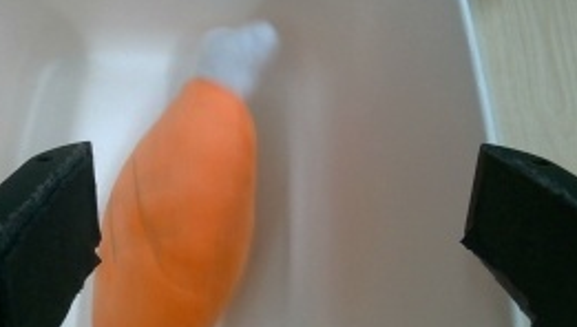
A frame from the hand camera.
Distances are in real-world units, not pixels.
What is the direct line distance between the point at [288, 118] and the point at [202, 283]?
10.6 centimeters

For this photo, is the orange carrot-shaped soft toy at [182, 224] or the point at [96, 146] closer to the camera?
The orange carrot-shaped soft toy at [182, 224]

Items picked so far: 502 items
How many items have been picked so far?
So far, 502 items have been picked.

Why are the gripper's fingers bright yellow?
The gripper's fingers are actually black, not yellow.

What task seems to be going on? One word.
Grasping

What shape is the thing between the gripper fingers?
It is long and rounded, narrowing toward one end.

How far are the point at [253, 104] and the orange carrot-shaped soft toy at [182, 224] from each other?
9.6 centimeters

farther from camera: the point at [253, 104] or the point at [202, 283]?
The point at [253, 104]

